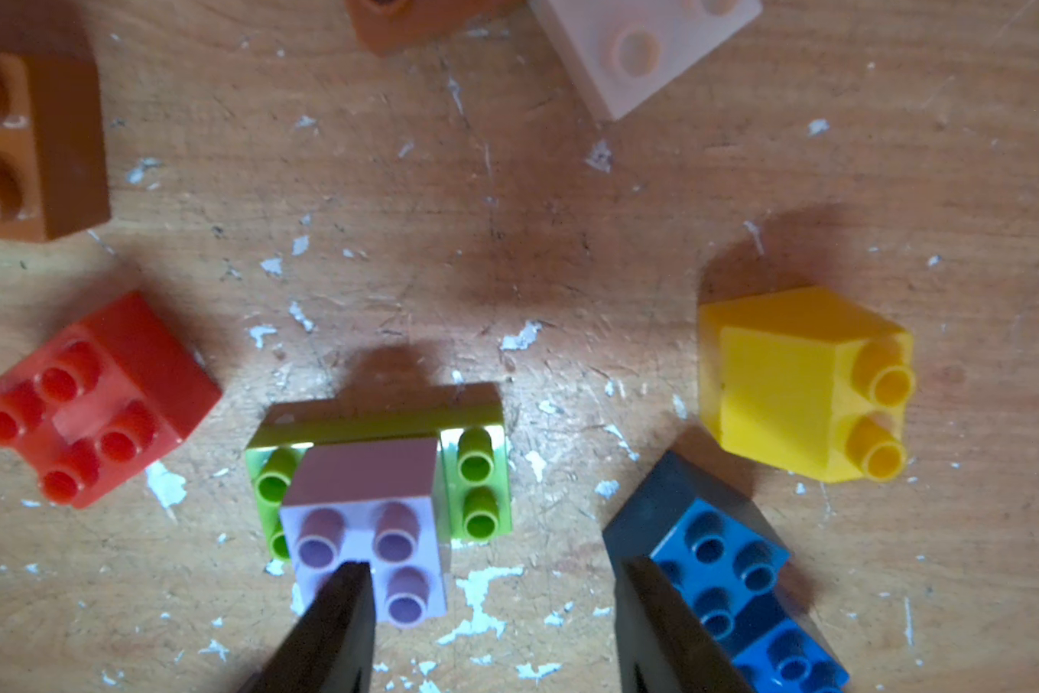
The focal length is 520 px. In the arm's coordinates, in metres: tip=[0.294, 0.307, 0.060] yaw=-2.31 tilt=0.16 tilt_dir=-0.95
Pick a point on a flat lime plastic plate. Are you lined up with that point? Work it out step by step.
Flat lime plastic plate: at (476, 481)
Where the gripper would land: (493, 471)
Offset right in the picture ≈ -0.004 m
Offset up in the picture ≈ -0.001 m
Picture right, in the arm's axes = (cos(yaw), sin(yaw)) = (cos(-2.31), sin(-2.31)) = (-0.674, -0.739)
Picture up, in the arm's axes = (-sin(yaw), cos(yaw)) = (0.739, -0.674)
Move = offset right × picture right + offset up × picture up = -0.004 × (-0.674, -0.739) + (-0.001) × (0.739, -0.674) = (0.002, 0.004) m
Target = tip + move = (0.294, 0.307) + (0.002, 0.004) = (0.296, 0.311) m
Distance to move = √(0.002² + 0.004²) = 0.004 m
Lined up (within 0.02 m)? 0.004 < 0.02, so yes
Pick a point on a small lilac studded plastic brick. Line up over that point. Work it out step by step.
Small lilac studded plastic brick: at (363, 539)
Where the gripper would land: (493, 471)
Offset right in the picture ≈ -0.027 m
Offset up in the picture ≈ -0.002 m
Picture right, in the arm's axes = (cos(yaw), sin(yaw)) = (cos(-2.31), sin(-2.31)) = (-0.674, -0.739)
Picture up, in the arm's axes = (-sin(yaw), cos(yaw)) = (0.739, -0.674)
Move = offset right × picture right + offset up × picture up = -0.027 × (-0.674, -0.739) + (-0.002) × (0.739, -0.674) = (0.017, 0.021) m
Target = tip + move = (0.294, 0.307) + (0.017, 0.021) = (0.311, 0.328) m
Distance to move = √(0.017² + 0.021²) = 0.027 m
Already lined up (within 0.02 m)? 0.027 ≥ 0.02, so no
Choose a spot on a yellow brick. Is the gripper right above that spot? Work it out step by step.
Yellow brick: at (793, 387)
Where the gripper would land: (493, 471)
Offset right in the picture ≈ 0.065 m
Offset up in the picture ≈ 0.025 m
Picture right, in the arm's axes = (cos(yaw), sin(yaw)) = (cos(-2.31), sin(-2.31)) = (-0.674, -0.739)
Picture up, in the arm's axes = (-sin(yaw), cos(yaw)) = (0.739, -0.674)
Move = offset right × picture right + offset up × picture up = 0.065 × (-0.674, -0.739) + 0.025 × (0.739, -0.674) = (-0.025, -0.065) m
Target = tip + move = (0.294, 0.307) + (-0.025, -0.065) = (0.269, 0.242) m
Distance to move = √((-0.025)² + (-0.065)²) = 0.070 m
Lined up (within 0.02 m)? 0.070 ≥ 0.02, so no
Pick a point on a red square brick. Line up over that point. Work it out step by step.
Red square brick: at (95, 400)
Where the gripper would land: (493, 471)
Offset right in the picture ≈ -0.085 m
Offset up in the picture ≈ 0.023 m
Picture right, in the arm's axes = (cos(yaw), sin(yaw)) = (cos(-2.31), sin(-2.31)) = (-0.674, -0.739)
Picture up, in the arm's axes = (-sin(yaw), cos(yaw)) = (0.739, -0.674)
Move = offset right × picture right + offset up × picture up = -0.085 × (-0.674, -0.739) + 0.023 × (0.739, -0.674) = (0.074, 0.047) m
Target = tip + move = (0.294, 0.307) + (0.074, 0.047) = (0.368, 0.354) m
Distance to move = √(0.074² + 0.047²) = 0.088 m
Already lined up (within 0.02 m)? 0.088 ≥ 0.02, so no
